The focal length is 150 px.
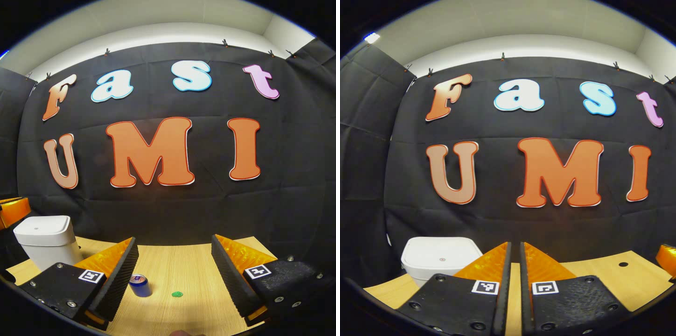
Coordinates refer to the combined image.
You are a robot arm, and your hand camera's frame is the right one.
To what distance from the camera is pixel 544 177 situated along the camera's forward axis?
0.61 meters

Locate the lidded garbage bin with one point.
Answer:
[441, 258]

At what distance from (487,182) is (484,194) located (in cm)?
6.5

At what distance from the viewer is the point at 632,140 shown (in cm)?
55.4

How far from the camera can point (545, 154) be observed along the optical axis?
0.61m

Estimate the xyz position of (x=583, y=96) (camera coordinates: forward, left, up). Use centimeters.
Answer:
(63.3, -39.3, 43.1)

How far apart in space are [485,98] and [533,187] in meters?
0.61

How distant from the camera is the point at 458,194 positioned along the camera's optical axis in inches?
26.47

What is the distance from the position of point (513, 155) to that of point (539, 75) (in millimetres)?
615

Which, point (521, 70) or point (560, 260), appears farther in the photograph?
point (521, 70)

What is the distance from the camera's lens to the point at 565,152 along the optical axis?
1.996 ft

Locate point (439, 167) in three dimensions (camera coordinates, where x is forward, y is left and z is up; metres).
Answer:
(0.692, 0.345, 0.005)

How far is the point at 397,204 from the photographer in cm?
73.6

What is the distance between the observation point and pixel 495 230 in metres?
0.65

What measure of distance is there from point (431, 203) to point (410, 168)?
0.27 m

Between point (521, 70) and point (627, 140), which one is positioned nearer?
point (627, 140)

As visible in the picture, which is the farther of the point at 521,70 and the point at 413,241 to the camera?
the point at 521,70

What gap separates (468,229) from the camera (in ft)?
2.19
